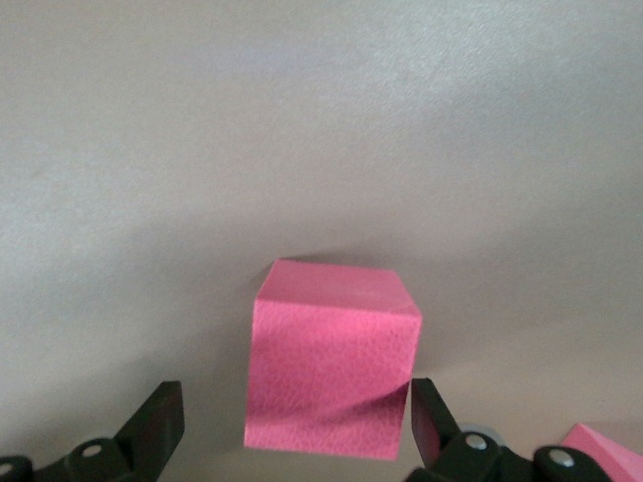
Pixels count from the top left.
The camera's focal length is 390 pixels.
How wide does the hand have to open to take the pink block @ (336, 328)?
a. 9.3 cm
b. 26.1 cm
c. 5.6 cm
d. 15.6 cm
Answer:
c
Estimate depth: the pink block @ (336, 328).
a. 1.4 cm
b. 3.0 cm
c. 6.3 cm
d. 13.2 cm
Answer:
d
